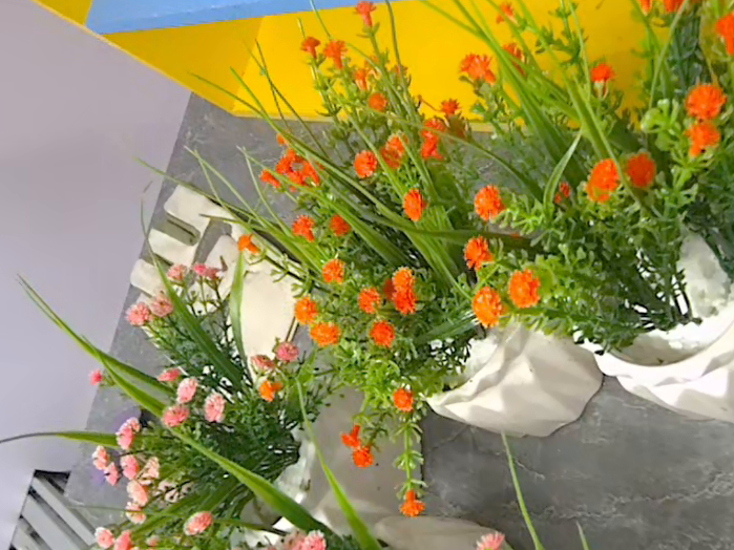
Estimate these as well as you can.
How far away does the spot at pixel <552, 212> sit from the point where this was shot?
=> 20.6 centimetres.
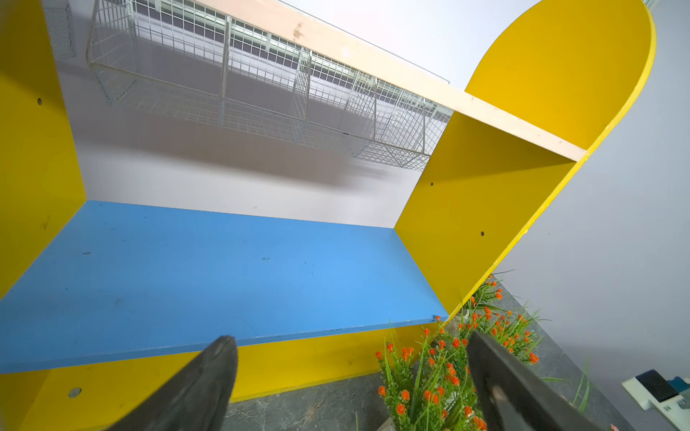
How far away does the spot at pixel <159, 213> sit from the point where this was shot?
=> 33.8 centimetres.
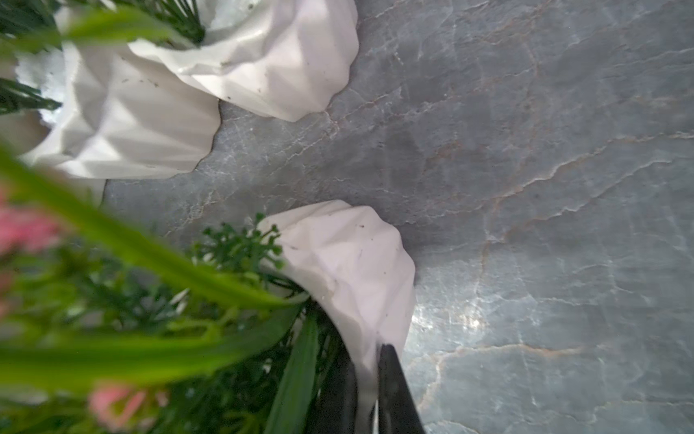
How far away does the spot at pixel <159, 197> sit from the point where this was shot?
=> 20.6 centimetres.
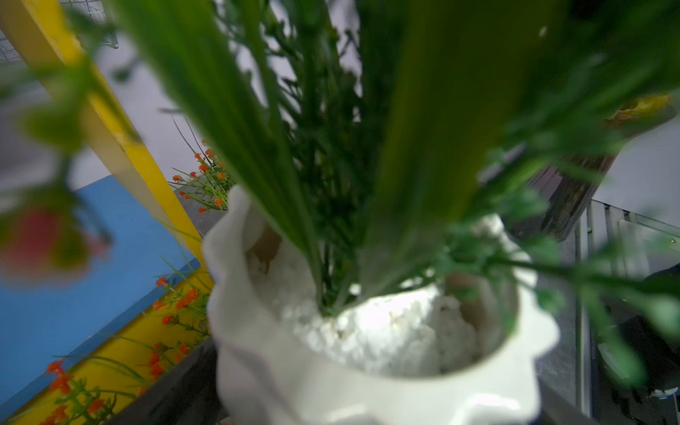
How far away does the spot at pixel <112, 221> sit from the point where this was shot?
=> 24.9 centimetres.
